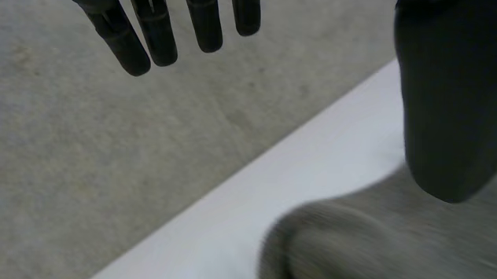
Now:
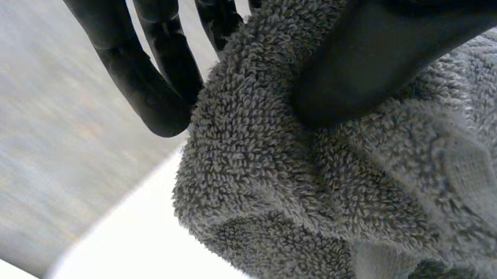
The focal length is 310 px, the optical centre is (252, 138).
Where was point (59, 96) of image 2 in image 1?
[66, 161]
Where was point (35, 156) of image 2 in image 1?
[32, 213]
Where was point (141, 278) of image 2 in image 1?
out of view
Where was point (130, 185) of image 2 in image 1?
[116, 252]
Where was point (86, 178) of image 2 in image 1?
[74, 240]
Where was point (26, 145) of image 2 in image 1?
[26, 203]
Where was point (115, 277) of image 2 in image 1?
out of view
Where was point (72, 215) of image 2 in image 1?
[53, 276]
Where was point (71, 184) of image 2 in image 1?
[59, 244]
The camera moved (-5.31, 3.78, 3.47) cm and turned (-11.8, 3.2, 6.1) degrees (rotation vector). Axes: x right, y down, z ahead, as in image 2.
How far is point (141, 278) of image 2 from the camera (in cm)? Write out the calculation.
In image 1: out of view, so can't triangulate
Estimated depth: about 40.8 cm
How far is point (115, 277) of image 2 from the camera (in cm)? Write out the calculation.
In image 1: out of view, so can't triangulate
Estimated depth: about 44.5 cm
